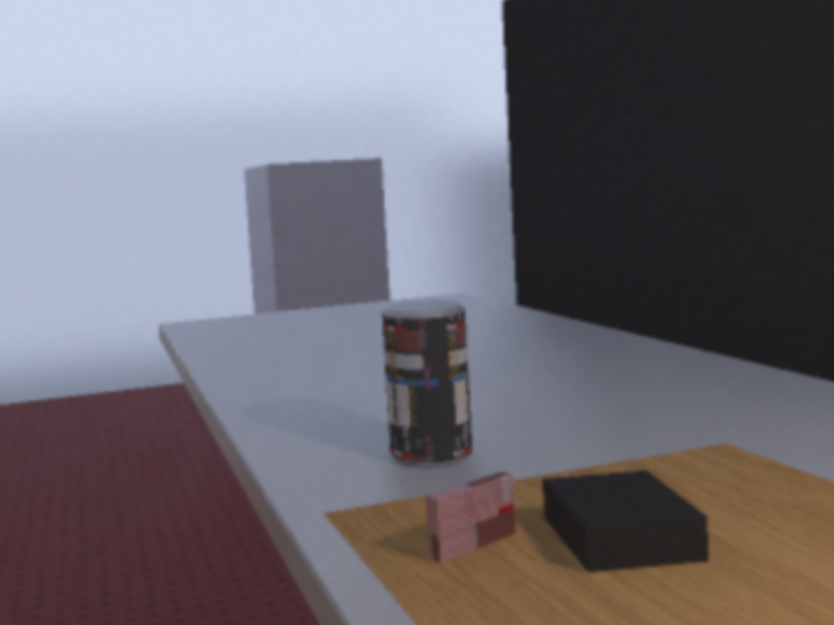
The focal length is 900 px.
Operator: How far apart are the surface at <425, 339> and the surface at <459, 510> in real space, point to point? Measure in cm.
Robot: 17.5
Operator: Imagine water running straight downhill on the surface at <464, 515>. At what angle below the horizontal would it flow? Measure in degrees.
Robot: 90
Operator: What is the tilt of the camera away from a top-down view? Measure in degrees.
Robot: 82
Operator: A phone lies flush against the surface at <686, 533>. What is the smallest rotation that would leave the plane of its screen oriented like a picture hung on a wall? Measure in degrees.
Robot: 0
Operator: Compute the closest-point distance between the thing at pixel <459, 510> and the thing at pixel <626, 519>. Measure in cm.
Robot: 2.4
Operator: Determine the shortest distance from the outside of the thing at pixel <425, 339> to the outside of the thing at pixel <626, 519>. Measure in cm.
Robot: 12.3
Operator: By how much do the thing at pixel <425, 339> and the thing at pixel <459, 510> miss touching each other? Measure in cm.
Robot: 12.8
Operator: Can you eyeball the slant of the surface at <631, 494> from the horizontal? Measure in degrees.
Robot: 0
